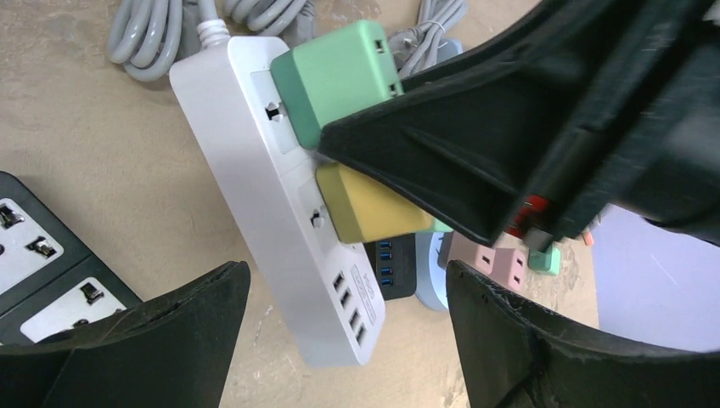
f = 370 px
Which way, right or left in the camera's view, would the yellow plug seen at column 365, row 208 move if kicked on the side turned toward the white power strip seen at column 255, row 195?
right
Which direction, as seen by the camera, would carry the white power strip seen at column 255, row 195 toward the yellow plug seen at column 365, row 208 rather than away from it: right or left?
right
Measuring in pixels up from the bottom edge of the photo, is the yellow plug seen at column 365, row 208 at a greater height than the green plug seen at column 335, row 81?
no
